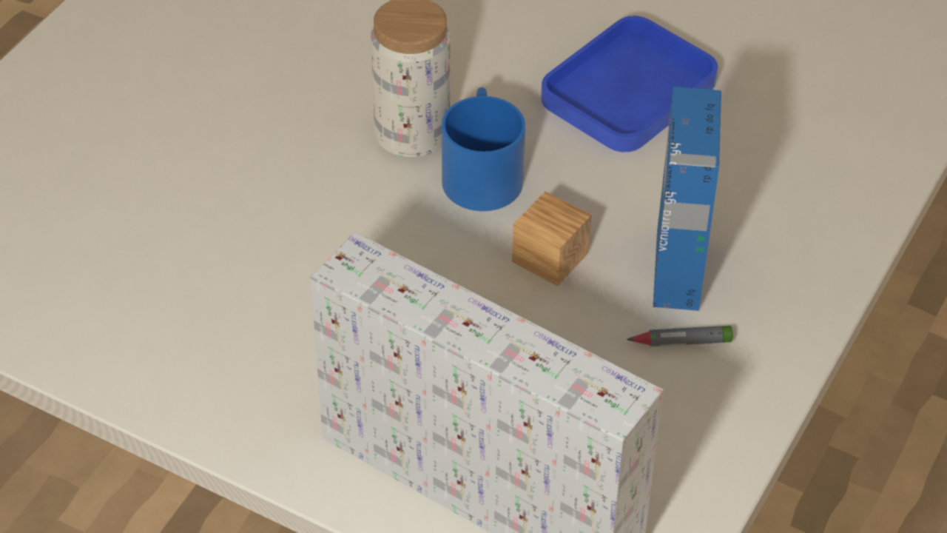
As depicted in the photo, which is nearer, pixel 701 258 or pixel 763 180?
pixel 701 258

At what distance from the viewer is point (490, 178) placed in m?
1.881

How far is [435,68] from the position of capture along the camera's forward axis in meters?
1.880

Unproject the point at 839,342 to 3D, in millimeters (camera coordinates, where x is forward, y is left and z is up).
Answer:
(1808, -329, -68)

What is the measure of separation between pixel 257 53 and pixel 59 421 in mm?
959

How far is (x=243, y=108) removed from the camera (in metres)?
2.007

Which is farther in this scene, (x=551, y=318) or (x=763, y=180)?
(x=763, y=180)

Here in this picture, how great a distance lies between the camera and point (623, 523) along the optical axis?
5.145 feet

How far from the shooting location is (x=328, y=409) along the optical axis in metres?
1.691

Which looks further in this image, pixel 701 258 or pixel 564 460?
pixel 701 258

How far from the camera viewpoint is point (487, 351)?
1.524m

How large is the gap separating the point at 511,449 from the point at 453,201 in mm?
414

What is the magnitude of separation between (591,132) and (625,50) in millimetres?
131

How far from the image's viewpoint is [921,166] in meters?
1.960

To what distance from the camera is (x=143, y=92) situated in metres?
2.021

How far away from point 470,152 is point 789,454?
40.2 centimetres

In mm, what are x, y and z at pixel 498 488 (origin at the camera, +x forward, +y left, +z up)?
(1612, -20, -178)
